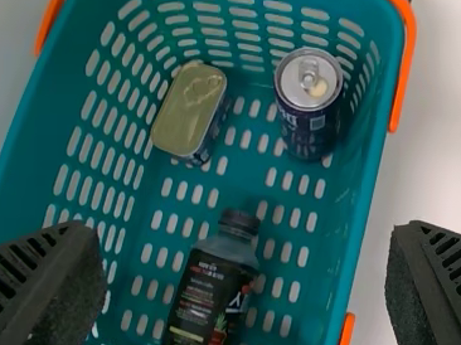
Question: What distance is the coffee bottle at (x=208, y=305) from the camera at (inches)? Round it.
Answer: The coffee bottle at (x=208, y=305) sits about 17 inches away.

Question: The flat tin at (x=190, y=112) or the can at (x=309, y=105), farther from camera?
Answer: the flat tin

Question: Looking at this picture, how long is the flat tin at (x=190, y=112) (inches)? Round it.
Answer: 4 inches end to end.

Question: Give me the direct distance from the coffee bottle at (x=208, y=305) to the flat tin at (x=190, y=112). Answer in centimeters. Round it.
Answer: I get 19 centimeters.

